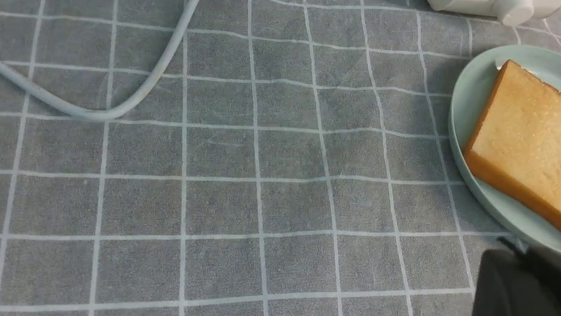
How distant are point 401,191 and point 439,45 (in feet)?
0.424

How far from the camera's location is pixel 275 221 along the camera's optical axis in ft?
1.167

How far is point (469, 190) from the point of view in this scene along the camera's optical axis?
401mm

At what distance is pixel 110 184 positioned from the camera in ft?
1.085

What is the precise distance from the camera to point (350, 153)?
38.8 cm

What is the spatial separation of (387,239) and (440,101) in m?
0.119

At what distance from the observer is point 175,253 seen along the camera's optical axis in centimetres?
32.6

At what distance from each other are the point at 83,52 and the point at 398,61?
22.6cm

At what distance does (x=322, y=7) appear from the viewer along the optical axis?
429mm

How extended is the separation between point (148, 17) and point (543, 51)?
0.318 meters

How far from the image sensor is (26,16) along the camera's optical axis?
0.357m

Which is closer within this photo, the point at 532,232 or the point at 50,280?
the point at 50,280

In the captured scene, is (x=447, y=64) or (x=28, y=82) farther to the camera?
(x=447, y=64)

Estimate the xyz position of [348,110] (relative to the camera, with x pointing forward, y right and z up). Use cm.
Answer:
(40.0, 4.9, 3.4)

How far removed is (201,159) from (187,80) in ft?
0.192

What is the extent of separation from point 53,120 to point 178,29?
104 millimetres

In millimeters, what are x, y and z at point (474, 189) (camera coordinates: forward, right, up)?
(382, 136, -22)

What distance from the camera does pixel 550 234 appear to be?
0.389 m

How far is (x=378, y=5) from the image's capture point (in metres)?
0.436

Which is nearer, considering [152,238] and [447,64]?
[152,238]

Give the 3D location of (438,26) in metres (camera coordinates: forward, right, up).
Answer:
(0.443, 0.129, 0.107)
